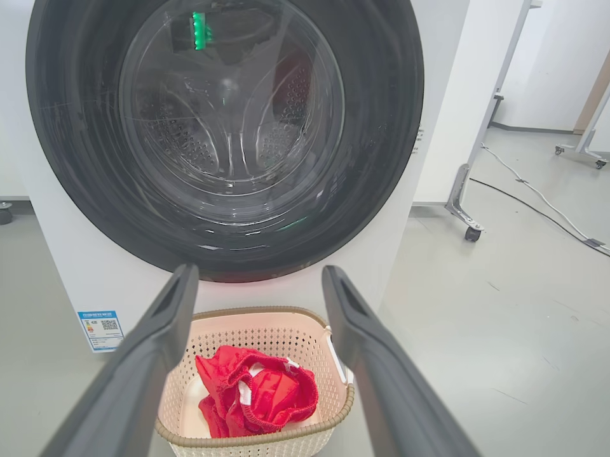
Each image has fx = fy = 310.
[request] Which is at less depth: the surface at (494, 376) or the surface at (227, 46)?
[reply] the surface at (227, 46)
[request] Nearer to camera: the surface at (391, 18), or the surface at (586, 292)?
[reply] the surface at (391, 18)
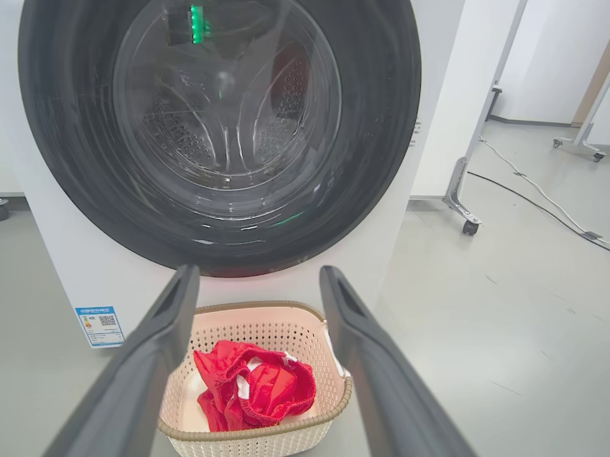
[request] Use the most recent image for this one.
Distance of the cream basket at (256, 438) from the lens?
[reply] 0.358 meters
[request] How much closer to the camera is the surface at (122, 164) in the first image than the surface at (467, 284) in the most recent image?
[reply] 0.517 meters
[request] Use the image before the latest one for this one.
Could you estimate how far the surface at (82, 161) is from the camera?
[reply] 0.346 meters
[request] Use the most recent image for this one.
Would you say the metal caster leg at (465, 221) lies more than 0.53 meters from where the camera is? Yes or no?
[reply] yes
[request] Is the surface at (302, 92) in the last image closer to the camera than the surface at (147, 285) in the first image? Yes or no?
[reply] yes
